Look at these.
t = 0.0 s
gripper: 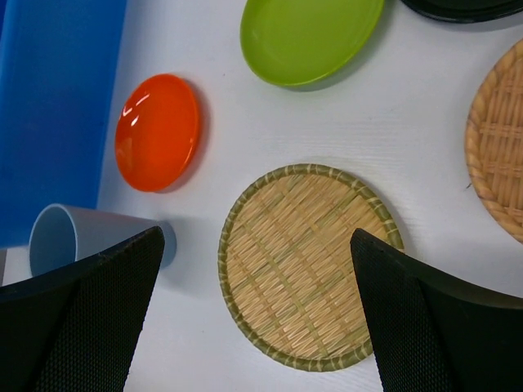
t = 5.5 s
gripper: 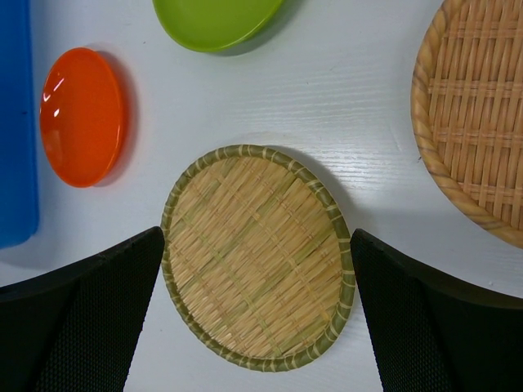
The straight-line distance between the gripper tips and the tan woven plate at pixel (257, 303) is five inches.
